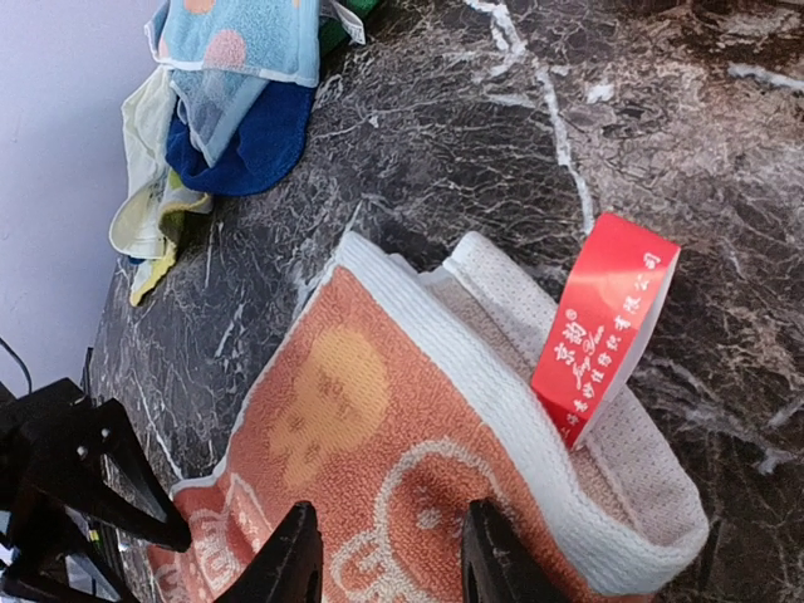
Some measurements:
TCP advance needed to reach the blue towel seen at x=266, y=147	182 mm
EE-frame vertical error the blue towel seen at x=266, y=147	up: 68 mm
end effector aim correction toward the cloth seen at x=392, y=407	right: 0 mm and up: 11 mm
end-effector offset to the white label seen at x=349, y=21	left: 22 mm, up: 137 mm and forward: 175 mm
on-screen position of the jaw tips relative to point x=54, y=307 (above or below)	below
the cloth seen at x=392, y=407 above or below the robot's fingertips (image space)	above
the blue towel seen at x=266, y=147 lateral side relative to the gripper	left
